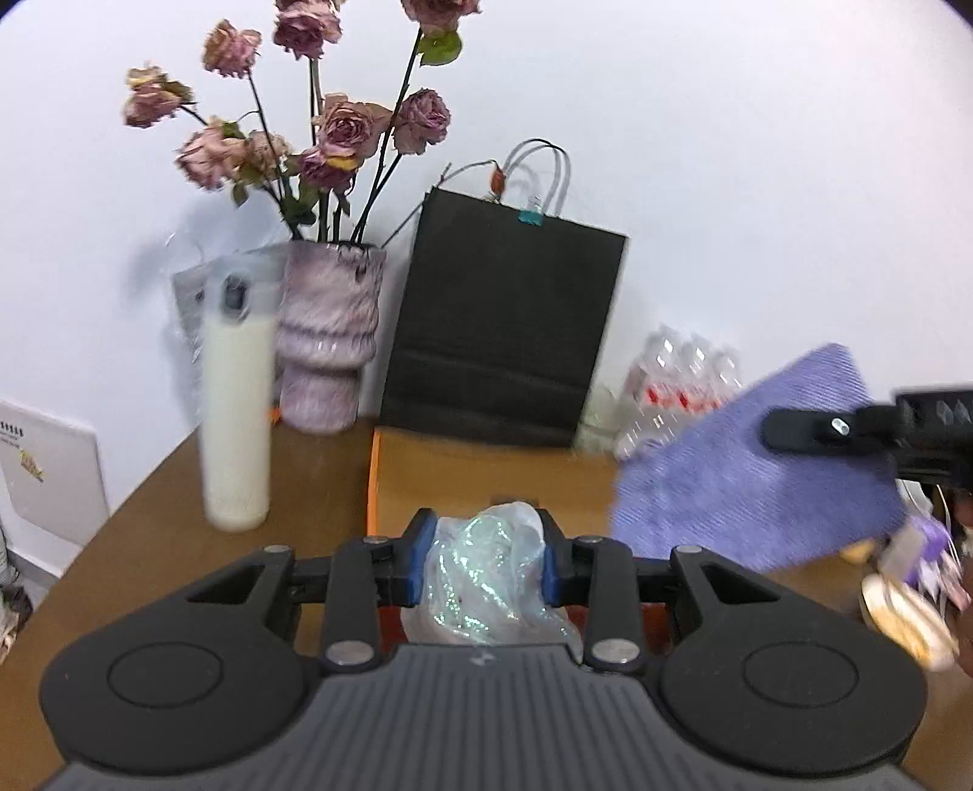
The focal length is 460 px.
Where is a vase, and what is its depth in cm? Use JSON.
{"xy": [329, 347], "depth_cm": 51.1}
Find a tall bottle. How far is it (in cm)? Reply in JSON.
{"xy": [235, 420], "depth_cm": 32.1}
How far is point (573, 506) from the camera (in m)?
0.504
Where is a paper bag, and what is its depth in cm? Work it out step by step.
Location: (505, 322)
Edges: (401, 305), (599, 352)
Size in pixels = √((599 - 401)² + (352 - 305)²) = 204 px
Physical size ≈ 24.7 cm
Depth = focal length × physical size / size in pixels = 460 × 24.7 / 204 = 55.7 cm
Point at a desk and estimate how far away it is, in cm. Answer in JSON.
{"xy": [152, 535], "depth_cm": 30.5}
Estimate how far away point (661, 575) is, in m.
0.094
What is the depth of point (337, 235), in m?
0.468
